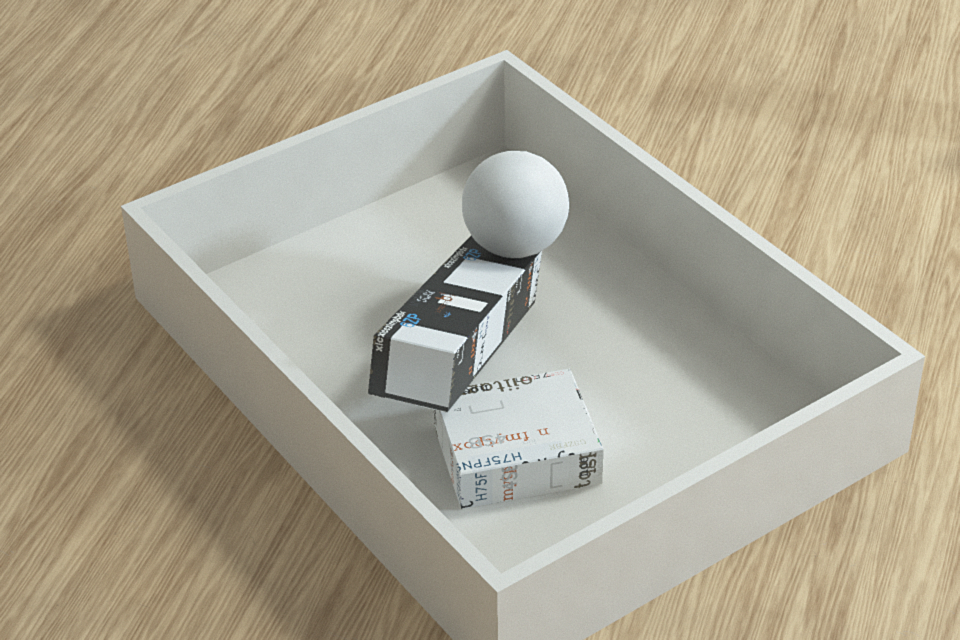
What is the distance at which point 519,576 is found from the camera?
1001mm

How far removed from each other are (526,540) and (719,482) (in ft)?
0.399

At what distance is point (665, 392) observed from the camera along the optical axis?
121.1 centimetres

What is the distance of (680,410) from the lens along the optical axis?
1199 millimetres

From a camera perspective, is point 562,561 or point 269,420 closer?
point 562,561

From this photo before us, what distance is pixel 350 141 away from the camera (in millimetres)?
1319

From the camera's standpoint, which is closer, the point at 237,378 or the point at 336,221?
the point at 237,378

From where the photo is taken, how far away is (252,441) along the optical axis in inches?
46.73

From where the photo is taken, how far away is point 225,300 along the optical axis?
1.171 metres

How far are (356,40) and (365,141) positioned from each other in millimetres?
221

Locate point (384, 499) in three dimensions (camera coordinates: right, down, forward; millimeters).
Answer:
(-51, 97, 1070)

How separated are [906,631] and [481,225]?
0.352 metres

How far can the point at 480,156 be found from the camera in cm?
140.2

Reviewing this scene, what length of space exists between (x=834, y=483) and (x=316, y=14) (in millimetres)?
627

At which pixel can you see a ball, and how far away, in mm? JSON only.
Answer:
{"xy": [515, 204], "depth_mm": 1202}

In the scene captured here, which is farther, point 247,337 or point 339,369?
point 339,369

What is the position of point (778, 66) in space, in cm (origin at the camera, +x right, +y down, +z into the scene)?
(22.4, -19.0, 149.0)

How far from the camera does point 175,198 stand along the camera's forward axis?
125.4 cm
